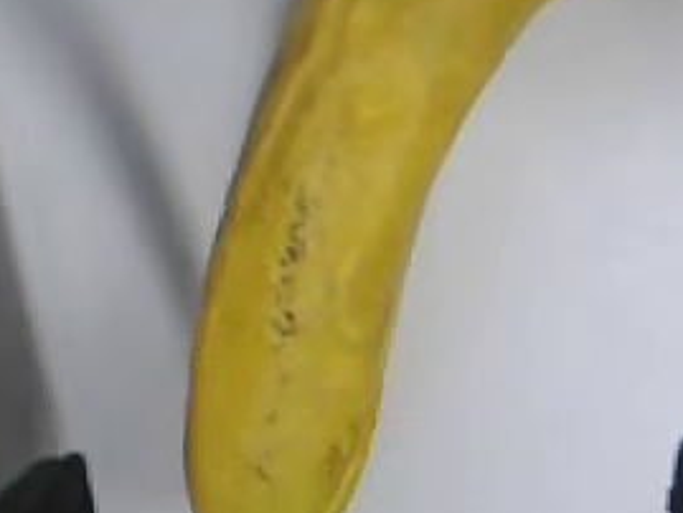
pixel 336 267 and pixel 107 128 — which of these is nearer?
pixel 336 267

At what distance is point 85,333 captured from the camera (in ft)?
0.857

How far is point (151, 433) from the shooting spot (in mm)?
264

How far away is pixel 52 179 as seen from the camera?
0.828 ft

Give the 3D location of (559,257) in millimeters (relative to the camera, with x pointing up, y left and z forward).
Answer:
(0, -40, 225)

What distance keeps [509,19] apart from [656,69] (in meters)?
0.036

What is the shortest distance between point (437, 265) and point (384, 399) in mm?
31

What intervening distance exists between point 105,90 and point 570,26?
90 mm

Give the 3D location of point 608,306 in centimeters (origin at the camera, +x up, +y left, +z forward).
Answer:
(-0.9, -4.9, 22.5)

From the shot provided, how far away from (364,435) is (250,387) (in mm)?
25

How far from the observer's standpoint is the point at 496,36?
7.45 inches

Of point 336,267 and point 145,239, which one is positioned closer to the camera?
point 336,267

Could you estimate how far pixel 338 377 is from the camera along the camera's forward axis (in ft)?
0.682

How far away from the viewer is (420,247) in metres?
0.233

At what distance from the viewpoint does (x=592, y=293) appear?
0.225m

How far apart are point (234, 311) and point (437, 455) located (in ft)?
0.203

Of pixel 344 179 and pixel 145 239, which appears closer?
pixel 344 179

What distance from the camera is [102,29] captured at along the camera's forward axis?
0.784 ft

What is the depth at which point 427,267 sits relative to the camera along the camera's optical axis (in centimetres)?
23.4

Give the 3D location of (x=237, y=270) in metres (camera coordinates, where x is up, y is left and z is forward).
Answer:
(-0.002, 0.017, 0.203)
